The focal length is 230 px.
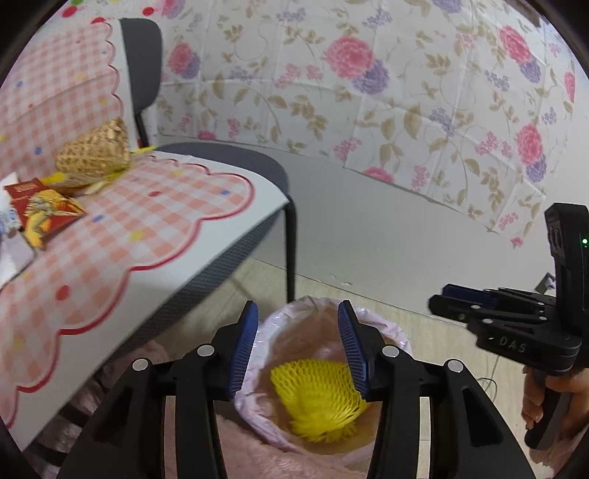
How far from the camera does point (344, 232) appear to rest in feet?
2.052

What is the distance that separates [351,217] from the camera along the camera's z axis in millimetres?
590

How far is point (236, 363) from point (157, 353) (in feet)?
1.319

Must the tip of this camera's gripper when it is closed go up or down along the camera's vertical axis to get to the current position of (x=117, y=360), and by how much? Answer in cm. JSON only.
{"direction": "down", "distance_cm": 4.3}

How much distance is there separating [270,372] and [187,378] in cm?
28.7

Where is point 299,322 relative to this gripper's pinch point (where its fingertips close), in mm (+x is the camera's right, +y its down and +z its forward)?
(5, 80, 225)

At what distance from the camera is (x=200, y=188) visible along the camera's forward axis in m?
0.225

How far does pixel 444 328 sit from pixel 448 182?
54.9 cm

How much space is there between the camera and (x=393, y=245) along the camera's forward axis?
594mm

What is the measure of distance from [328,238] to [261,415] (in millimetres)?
512

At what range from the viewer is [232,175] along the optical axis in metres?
0.249

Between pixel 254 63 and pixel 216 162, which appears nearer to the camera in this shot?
pixel 216 162

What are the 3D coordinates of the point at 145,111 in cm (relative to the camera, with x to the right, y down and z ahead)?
(-51.2, -47.2, 53.4)

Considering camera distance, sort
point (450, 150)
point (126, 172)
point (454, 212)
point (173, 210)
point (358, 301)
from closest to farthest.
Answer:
point (173, 210), point (126, 172), point (450, 150), point (454, 212), point (358, 301)

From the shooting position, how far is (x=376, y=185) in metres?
0.515

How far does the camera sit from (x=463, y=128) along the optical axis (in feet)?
1.151

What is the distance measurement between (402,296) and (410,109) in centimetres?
56.5

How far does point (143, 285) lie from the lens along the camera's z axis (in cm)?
12.9

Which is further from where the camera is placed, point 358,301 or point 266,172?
point 358,301

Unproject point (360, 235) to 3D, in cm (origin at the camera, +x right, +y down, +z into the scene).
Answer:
(17.9, -4.3, 61.3)

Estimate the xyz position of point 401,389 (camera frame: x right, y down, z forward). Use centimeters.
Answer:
(3.2, 4.2, 5.4)

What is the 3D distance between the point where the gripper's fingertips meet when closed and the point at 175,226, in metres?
0.125

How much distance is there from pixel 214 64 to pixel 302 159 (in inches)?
14.83

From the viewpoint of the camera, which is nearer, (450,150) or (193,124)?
(450,150)

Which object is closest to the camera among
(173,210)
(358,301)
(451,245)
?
(173,210)

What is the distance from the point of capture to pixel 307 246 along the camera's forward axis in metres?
0.701

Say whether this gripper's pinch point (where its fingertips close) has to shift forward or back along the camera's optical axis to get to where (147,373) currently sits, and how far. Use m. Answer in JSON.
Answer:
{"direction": "back", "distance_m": 0.073}
